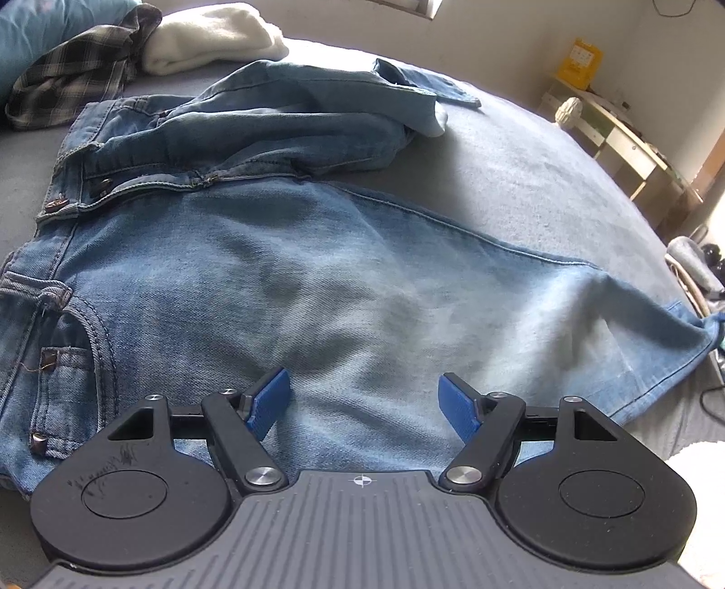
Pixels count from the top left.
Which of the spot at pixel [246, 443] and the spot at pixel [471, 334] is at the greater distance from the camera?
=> the spot at pixel [471, 334]
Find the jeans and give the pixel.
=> [316, 281]
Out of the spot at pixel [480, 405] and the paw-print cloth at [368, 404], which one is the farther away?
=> not in view
